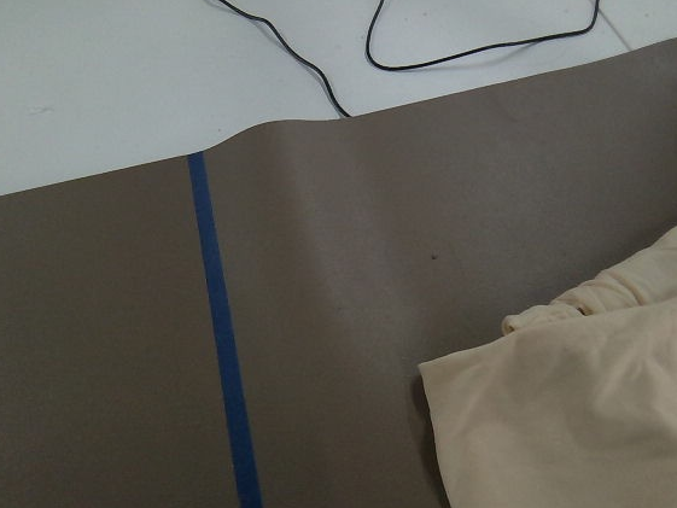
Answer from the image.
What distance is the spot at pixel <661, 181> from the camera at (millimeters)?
328 millimetres.
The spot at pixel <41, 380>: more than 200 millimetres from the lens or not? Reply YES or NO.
YES.
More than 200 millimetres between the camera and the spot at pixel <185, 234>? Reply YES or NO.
YES.
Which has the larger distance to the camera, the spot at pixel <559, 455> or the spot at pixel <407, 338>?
The spot at pixel <407, 338>.
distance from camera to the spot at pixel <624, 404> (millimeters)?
246 millimetres.
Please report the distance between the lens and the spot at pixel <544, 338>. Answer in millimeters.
250 millimetres.
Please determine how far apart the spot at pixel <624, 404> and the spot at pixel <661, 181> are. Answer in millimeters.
151 millimetres.
